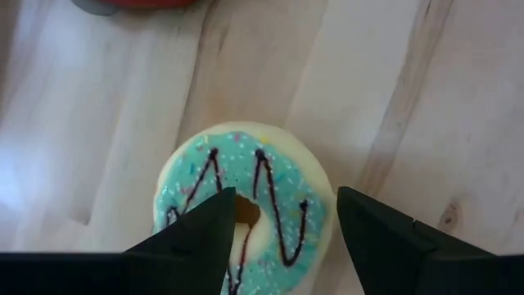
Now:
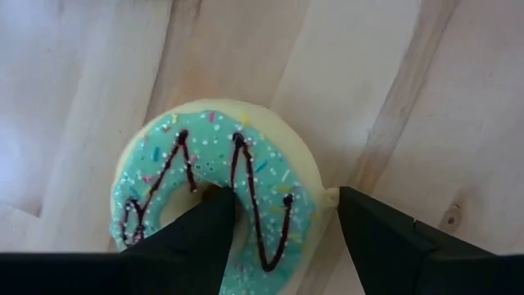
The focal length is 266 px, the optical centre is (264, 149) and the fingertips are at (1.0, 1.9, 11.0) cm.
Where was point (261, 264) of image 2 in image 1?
[282, 260]
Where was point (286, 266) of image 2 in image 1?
[303, 262]
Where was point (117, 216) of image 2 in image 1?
[159, 222]
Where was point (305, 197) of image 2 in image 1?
[317, 202]
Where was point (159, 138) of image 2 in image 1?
[194, 155]
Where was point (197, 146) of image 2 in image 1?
[226, 161]
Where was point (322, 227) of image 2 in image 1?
[332, 228]
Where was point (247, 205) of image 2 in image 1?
[269, 211]
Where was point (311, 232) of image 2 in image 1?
[324, 232]
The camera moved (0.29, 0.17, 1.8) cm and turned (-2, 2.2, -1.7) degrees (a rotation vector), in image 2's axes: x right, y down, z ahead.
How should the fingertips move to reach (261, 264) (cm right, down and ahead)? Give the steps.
Match in image 1: (282, 260)
Lens distortion: small
With the camera's turn undone = (282, 260) rotated by (2, -2.2, 1.7) degrees = (268, 249)
Shift in y = 249 - 264 = -15 px
Pixels from centre = 249 - 149 = 100 px
Depth = (focal length * move down - pixels from centre * move ahead) / shift = (266 * 0.17 - 100 * 1.8) / (-15) = (45.22 - 180) / (-15) = -134.78 / (-15) = 9.0 cm
Right of the camera = (x - centre x) * depth / focal length = (261 - 264) * 9.0 / 266 = -0.1 cm
Down from the camera = (y - centre y) * depth / focal length = (264 - 149) * 9.0 / 266 = 3.9 cm
Offset = (right, down, depth) - fingertips = (-0.1, 3.9, 9.0) - (1.0, 1.9, 11.0) = (-1.1, 2.0, -2.0) cm
Between the fingers? maybe
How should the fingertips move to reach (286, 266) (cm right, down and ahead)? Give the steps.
Match in image 1: (303, 262)
Lens distortion: small, but the parallax is too slight for a reliable depth
Estimated depth ~ 9.2 cm
Right of the camera = (x - centre x) * depth / focal length = (286 - 264) * 9.2 / 266 = 0.8 cm
Down from the camera = (y - centre y) * depth / focal length = (266 - 149) * 9.2 / 266 = 4.0 cm
Offset = (right, down, depth) - fingertips = (0.8, 4.0, 9.2) - (1.0, 1.9, 11.0) = (-0.2, 2.1, -1.8) cm
Between the fingers? maybe
